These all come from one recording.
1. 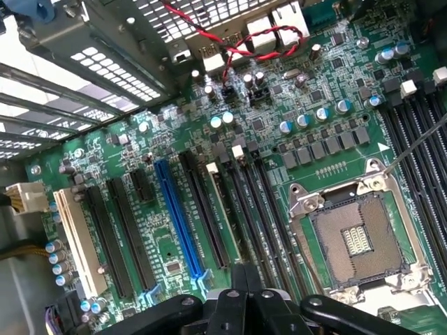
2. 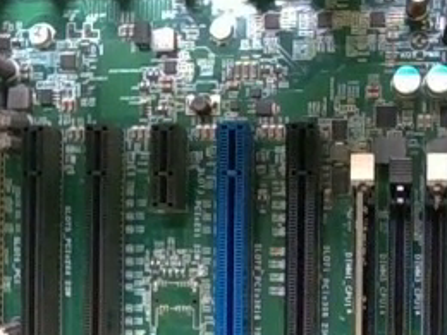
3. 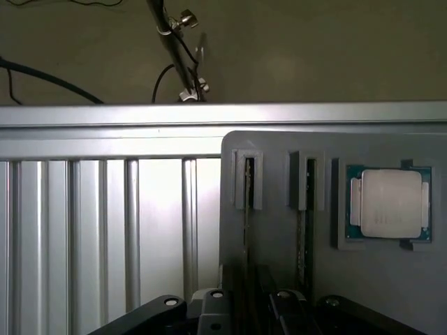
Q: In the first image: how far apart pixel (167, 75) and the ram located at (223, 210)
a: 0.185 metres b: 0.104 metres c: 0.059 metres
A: b
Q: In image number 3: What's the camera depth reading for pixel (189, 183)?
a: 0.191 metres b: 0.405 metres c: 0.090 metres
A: a
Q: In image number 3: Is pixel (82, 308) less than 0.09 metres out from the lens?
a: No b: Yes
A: a
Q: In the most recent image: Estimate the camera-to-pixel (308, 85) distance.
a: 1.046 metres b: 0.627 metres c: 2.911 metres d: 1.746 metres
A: a
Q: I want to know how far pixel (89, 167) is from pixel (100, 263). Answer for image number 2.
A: 0.029 metres
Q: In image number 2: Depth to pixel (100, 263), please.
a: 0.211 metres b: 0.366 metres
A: a
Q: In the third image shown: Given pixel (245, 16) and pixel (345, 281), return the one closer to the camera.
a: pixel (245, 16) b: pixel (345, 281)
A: b
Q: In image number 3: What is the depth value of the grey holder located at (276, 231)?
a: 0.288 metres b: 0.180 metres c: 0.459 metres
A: b
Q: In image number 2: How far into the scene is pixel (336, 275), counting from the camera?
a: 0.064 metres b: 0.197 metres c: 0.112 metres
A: b
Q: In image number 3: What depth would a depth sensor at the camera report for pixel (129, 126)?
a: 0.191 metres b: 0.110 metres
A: a
